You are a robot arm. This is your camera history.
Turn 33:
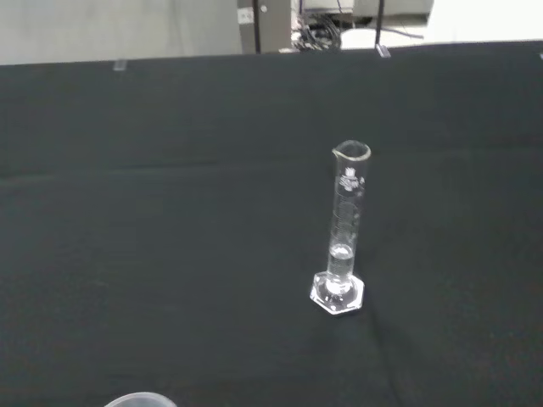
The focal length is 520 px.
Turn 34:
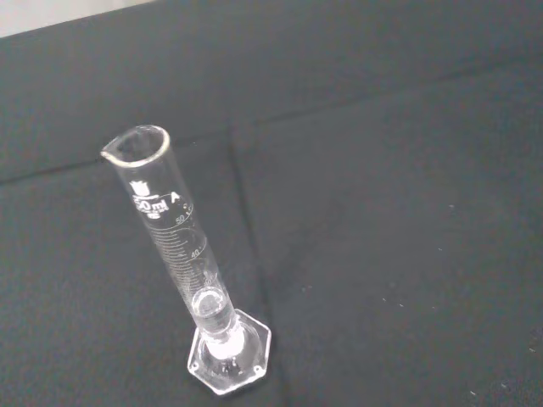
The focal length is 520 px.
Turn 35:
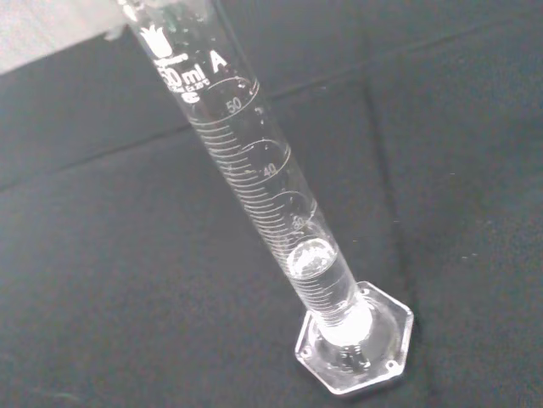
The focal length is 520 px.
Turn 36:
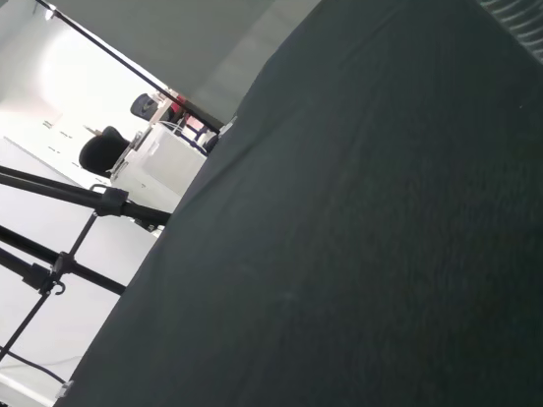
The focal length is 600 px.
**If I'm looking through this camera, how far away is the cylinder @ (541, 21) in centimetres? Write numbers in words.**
Thirteen centimetres

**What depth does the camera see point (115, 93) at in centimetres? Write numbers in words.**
Seven hundred fourteen centimetres

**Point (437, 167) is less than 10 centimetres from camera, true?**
No

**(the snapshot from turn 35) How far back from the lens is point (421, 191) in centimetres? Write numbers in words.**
Thirty-two centimetres

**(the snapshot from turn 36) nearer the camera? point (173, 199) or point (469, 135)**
Point (469, 135)

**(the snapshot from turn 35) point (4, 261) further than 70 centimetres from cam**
No

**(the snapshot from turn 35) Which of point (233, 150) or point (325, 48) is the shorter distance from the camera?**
Point (233, 150)

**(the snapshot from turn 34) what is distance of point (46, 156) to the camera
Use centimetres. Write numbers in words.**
Fifty-six centimetres

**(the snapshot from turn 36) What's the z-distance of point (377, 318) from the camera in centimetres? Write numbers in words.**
Twenty-one centimetres

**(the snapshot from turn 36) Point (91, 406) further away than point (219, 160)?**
No

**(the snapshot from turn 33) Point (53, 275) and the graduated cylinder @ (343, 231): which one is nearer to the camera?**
The graduated cylinder @ (343, 231)

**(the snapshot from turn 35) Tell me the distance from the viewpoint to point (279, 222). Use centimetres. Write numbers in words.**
Nineteen centimetres

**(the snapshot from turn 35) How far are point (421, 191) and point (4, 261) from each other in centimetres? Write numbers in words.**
Thirty-five centimetres

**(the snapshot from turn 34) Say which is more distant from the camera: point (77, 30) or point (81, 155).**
Point (77, 30)

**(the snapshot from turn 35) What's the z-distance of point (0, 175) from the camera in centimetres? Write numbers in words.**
Fifty-eight centimetres

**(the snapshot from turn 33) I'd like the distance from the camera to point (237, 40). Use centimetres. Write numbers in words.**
Two hundred one centimetres

